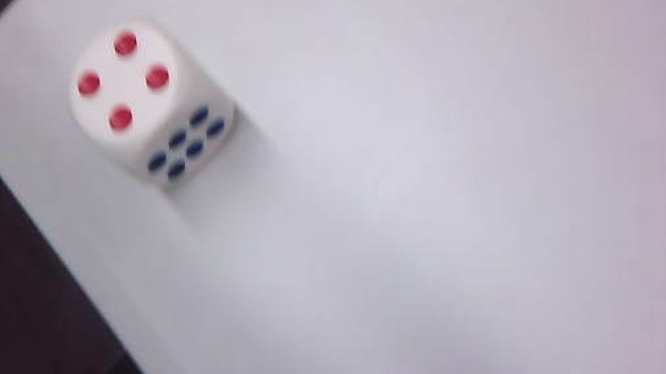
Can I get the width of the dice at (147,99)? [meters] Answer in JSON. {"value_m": 0.077}
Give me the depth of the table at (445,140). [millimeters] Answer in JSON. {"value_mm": 401}
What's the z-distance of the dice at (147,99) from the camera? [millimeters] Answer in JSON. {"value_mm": 366}
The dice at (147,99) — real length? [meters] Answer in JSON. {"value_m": 0.111}
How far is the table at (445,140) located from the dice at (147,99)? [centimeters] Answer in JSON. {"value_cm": 19.6}
